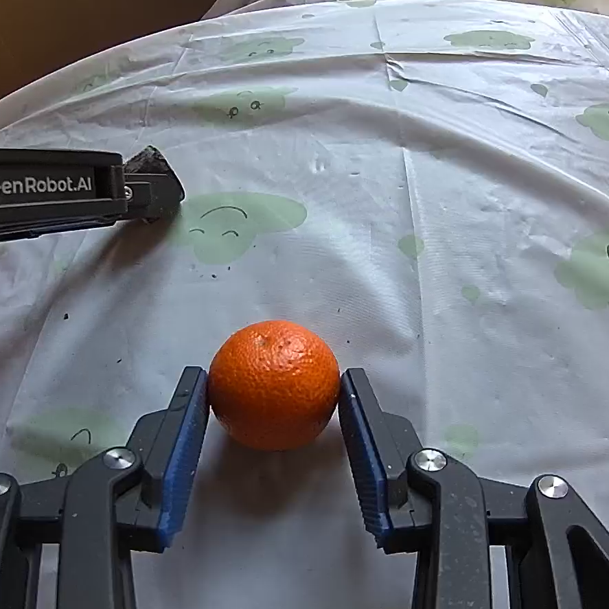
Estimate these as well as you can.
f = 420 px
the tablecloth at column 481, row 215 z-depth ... 164 mm
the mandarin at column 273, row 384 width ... 37 mm
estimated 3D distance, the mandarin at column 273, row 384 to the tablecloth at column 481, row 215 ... 118 mm
